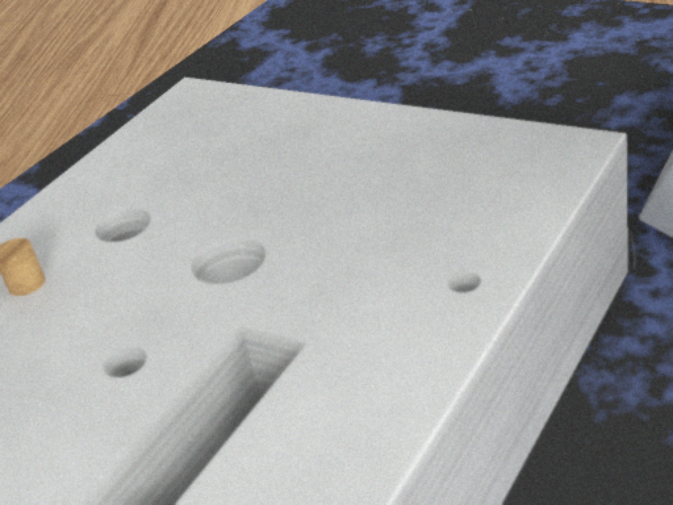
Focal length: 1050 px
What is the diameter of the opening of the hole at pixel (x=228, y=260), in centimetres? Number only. 1.8
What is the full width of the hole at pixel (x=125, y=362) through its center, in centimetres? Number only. 0.9
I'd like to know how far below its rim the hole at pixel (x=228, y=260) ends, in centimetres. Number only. 0.6
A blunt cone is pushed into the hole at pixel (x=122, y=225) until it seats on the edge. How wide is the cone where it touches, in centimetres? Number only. 1.4
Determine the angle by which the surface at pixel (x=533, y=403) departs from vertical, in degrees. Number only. 0
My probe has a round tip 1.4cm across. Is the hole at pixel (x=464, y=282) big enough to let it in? No
